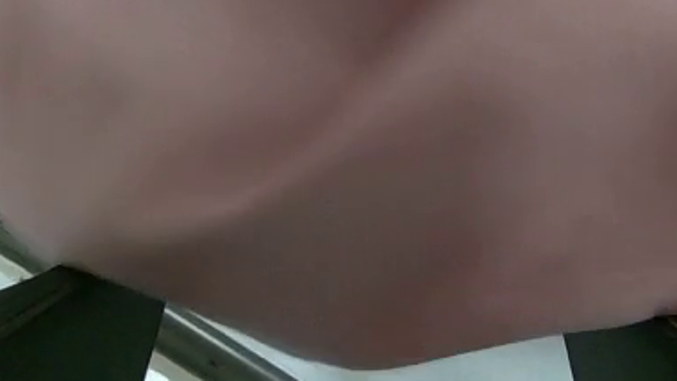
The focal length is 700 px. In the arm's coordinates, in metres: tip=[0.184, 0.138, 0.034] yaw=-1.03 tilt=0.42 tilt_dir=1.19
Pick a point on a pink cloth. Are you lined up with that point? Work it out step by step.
Pink cloth: at (347, 72)
Where the gripper would land: (357, 243)
Error right in the picture: about -0.003 m
Error up in the picture: about 0.037 m
Picture right, in the arm's axes = (cos(yaw), sin(yaw)) = (cos(-1.03), sin(-1.03)) = (0.515, -0.857)
Picture up, in the arm's axes = (-sin(yaw), cos(yaw)) = (0.857, 0.515)
Move = error right * picture right + error up * picture up = -0.003 * (0.515, -0.857) + 0.037 * (0.857, 0.515) = (0.030, 0.022) m
Target = tip + move = (0.184, 0.138) + (0.030, 0.022) = (0.214, 0.160) m
Length of the move = sqrt(0.030^2 + 0.022^2) = 0.037 m
Lined up (within 0.02 m)? 0.037 >= 0.02, so no
